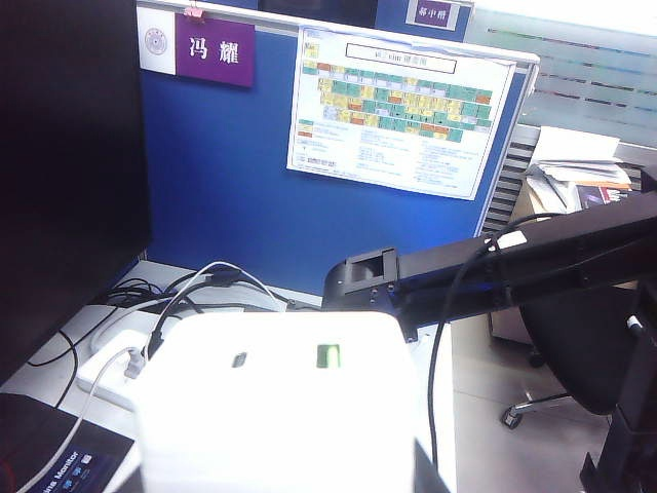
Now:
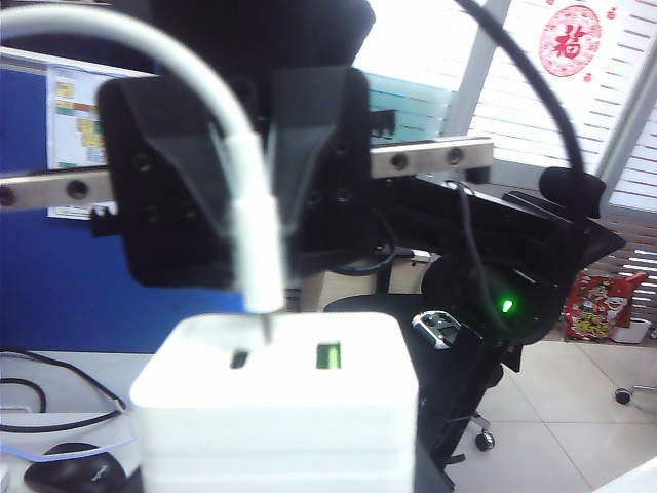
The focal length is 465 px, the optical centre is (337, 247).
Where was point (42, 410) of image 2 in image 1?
hidden
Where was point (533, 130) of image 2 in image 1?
out of view
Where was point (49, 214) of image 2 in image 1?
[288, 165]
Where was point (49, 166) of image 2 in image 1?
[292, 123]
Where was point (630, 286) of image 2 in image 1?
out of view
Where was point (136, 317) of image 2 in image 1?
hidden
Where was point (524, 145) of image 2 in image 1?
out of view
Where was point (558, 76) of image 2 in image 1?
out of view
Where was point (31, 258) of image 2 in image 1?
[269, 204]
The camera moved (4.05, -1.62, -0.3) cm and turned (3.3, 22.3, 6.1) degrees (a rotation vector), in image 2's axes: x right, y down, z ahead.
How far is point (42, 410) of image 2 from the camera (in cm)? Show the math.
In image 1: hidden, so can't triangulate
Estimated depth ≈ 64.0 cm
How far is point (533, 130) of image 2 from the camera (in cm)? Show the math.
In image 1: out of view, so can't triangulate
Estimated depth ≈ 199.8 cm
